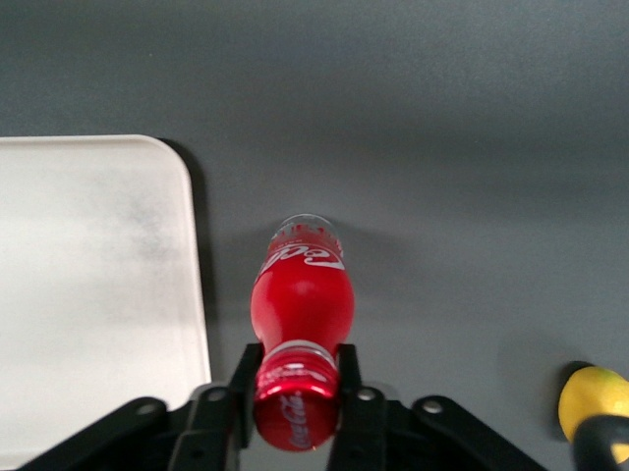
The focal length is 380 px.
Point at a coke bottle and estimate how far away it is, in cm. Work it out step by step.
Position in the image: (300, 299)
Edge pixels: (255, 333), (348, 333)
Size in the image = 348 - 255 = 93 px
Real size ≈ 4.0 cm
Depth = focal length * real size / size in the image = 380 * 4.0 / 93 = 16.3 cm
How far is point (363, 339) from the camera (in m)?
0.301
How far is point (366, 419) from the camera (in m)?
0.096
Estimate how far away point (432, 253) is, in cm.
28.6
